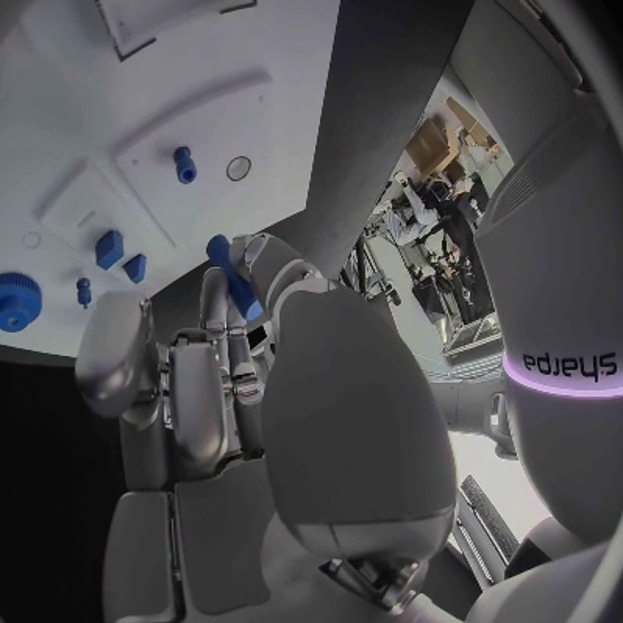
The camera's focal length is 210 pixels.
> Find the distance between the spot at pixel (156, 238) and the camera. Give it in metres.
0.155 metres from the camera.
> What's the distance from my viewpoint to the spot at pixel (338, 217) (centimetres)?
35.7 centimetres.
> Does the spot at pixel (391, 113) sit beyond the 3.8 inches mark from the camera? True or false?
true
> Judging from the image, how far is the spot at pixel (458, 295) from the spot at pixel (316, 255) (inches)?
Best guess: 107.5 inches.
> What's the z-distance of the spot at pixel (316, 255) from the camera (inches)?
I'd say 17.5 inches.
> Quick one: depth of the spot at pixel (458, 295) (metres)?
Close to 2.403 metres.
